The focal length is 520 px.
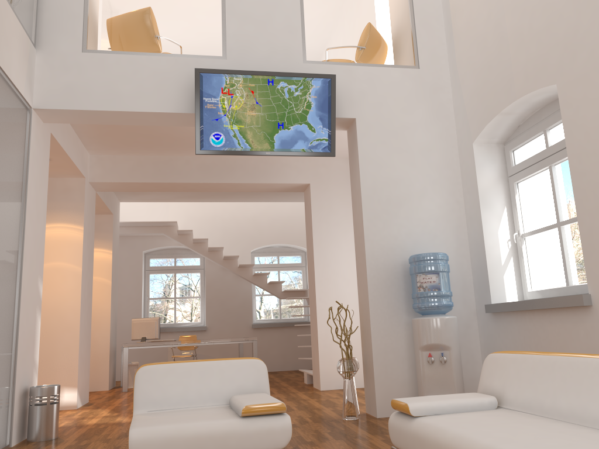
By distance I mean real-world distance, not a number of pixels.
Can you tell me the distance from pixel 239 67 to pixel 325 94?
0.94m

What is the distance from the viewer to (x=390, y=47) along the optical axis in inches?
225

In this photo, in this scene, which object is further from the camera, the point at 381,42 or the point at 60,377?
the point at 60,377

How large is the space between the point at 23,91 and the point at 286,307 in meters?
9.63

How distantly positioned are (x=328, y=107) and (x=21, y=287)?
330 cm

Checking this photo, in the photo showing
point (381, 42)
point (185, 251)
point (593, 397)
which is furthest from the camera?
point (185, 251)

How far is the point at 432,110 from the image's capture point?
562 cm

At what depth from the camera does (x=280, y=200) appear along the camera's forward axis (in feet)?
33.9

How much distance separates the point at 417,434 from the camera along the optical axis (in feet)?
8.66

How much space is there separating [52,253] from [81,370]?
1567 millimetres

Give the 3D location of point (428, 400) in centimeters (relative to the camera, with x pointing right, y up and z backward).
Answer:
(71, -97, -285)

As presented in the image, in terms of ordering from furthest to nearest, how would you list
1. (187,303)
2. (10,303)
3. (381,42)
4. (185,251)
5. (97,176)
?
(187,303)
(185,251)
(97,176)
(381,42)
(10,303)

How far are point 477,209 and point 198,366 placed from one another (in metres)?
3.17

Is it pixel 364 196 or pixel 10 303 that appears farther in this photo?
pixel 364 196

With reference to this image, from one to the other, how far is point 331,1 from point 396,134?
5.45 feet

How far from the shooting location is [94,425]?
518 cm

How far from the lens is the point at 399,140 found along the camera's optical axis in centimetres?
548

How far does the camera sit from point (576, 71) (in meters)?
3.81

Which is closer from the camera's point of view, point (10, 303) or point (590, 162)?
point (590, 162)

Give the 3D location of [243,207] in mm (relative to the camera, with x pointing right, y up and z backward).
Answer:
(-1262, 386, -11597)

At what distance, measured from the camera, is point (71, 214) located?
6.91 m

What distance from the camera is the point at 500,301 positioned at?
4980 mm

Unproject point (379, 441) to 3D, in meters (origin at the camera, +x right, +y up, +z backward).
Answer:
(0.59, -1.61, -3.85)
